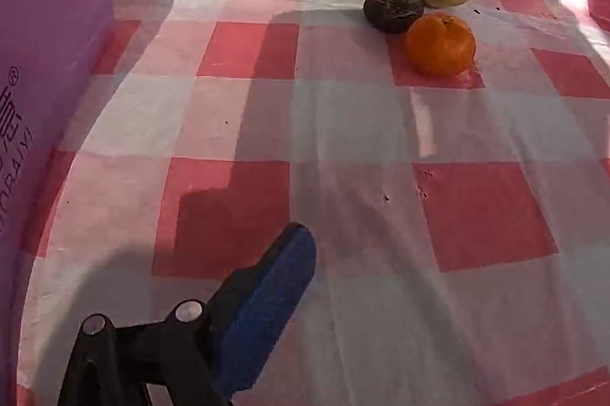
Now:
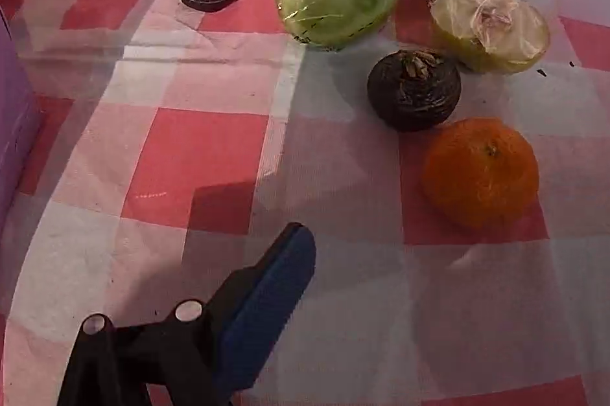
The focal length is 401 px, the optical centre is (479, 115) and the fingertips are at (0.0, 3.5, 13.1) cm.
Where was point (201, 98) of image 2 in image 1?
[249, 16]
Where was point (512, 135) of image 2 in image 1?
[456, 19]
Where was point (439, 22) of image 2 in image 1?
out of view
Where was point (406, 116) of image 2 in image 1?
[391, 22]
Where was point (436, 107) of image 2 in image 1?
[409, 15]
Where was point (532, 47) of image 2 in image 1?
out of view
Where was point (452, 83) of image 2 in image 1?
[419, 4]
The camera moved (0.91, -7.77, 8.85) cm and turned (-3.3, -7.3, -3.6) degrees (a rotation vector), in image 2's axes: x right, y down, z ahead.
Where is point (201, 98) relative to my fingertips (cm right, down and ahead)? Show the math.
In image 1: (249, 16)
Lens distortion: noticeable, but triangulation still works here
With the camera's turn undone = (249, 16) rotated by (3.3, 7.3, 3.6) degrees = (316, -14)
Shift in x = 316 - 201 = 115 px
Pixels from centre = 316 - 479 = -163 px
Depth = (focal length * move right - pixels from centre * move ahead) / shift = (401 * 0.91 - (-163) * 8.85) / 115 = (364.91 - (-1442.55)) / 115 = 1807.46 / 115 = 15.7 cm
Right of the camera ≈ -13.2 cm
Down from the camera ≈ -0.8 cm
From the fingertips = (right, down, depth) - fingertips = (-13.2, -0.8, 15.7) - (0.0, 3.5, 13.1) = (-13.2, -4.3, 2.6) cm
Between the fingers? no
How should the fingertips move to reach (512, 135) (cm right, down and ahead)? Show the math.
In image 1: (456, 19)
Lens distortion: small
With the camera's turn undone = (456, 19) rotated by (3.3, 7.3, 3.6) degrees = (514, -6)
Shift in y = -6 - 135 = -141 px
Pixels from centre = -6 - 115 = -121 px
Depth = (focal length * move down - pixels from centre * move ahead) / shift = (401 * (-7.77) - (-121) * 8.85) / (-141) = (-3115.77 - (-1070.85)) / (-141) = -2044.92 / (-141) = 14.5 cm
Right of the camera = (x - centre x) * depth / focal length = (512 - 479) * 14.5 / 401 = 1.2 cm
Down from the camera = (y - centre y) * depth / focal length = (135 - 115) * 14.5 / 401 = 0.7 cm
From the fingertips = (right, down, depth) - fingertips = (1.2, 0.7, 14.5) - (0.0, 3.5, 13.1) = (1.2, -2.8, 1.4) cm
Between the fingers? no
